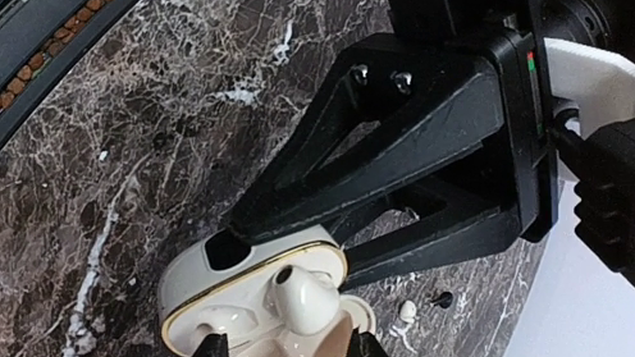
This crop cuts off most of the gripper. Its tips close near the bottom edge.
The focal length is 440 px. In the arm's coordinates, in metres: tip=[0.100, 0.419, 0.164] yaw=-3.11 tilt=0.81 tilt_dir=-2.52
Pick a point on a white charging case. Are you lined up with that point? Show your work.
White charging case: pixel (215, 288)
Spot straight below the gripper: (243, 326)
Gap right in the picture ≈ -0.007 m
Gap up in the picture ≈ 0.012 m
Picture right, in the arm's axes = (cos(yaw), sin(yaw)) = (cos(-3.11), sin(-3.11)) = (-1.000, -0.032)
Picture up, in the arm's axes = (-sin(yaw), cos(yaw)) = (0.032, -1.000)
Move = gap right × picture right + gap up × picture up = -0.007 × (-1.000, -0.032) + 0.012 × (0.032, -1.000) = (0.007, -0.012) m
New position = tip + move = (0.100, 0.419) + (0.007, -0.012) = (0.107, 0.407) m
Distance to move = √(0.007² + (-0.012)²) = 0.014 m
Lined up (within 0.02 m)? 0.014 < 0.02, so yes
